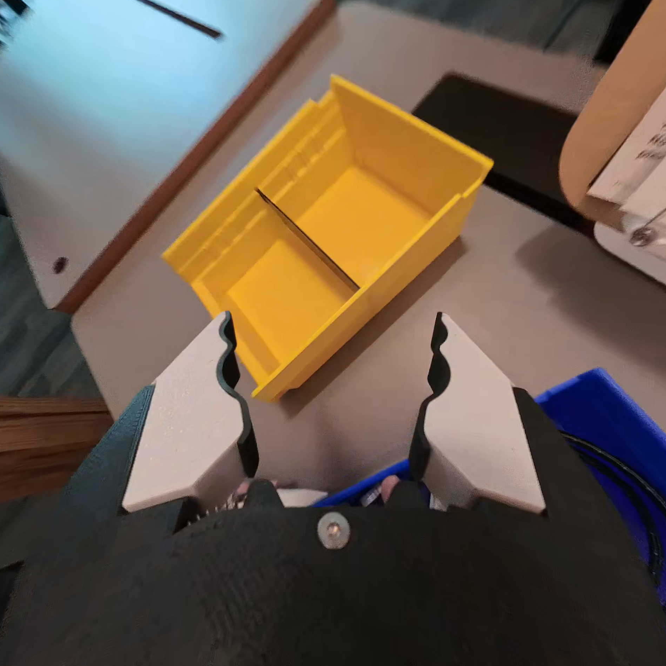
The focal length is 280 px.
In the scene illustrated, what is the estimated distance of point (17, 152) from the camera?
738 mm

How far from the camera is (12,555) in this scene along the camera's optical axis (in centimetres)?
147.6

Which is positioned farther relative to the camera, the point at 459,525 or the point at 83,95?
the point at 83,95

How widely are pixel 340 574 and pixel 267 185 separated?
0.373 metres

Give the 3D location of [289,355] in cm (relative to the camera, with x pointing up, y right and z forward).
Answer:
(-2.9, -5.6, 35.8)

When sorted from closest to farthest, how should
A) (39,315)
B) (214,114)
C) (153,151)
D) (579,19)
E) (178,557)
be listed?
(178,557) < (214,114) < (153,151) < (579,19) < (39,315)

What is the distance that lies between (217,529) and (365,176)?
422 mm

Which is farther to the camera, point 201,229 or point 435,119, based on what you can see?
point 435,119

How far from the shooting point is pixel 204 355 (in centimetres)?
9.7

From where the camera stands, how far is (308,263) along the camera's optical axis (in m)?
0.379

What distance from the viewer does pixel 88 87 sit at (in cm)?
68.6

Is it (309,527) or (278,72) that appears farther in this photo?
(278,72)

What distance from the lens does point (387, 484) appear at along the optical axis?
0.234 metres

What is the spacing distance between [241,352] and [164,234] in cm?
32.2

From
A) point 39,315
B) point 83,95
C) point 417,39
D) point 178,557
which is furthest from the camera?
point 39,315

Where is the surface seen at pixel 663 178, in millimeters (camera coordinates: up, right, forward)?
(89, 191, 163)

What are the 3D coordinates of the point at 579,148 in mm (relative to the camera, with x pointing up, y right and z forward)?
(125, 167, 192)

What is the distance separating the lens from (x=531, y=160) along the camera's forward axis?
31.9 cm

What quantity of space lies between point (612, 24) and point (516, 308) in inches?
21.36

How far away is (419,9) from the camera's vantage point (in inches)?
57.22

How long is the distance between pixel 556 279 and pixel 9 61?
65.10 inches

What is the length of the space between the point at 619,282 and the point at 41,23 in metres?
1.664

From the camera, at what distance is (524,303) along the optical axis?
0.943 feet
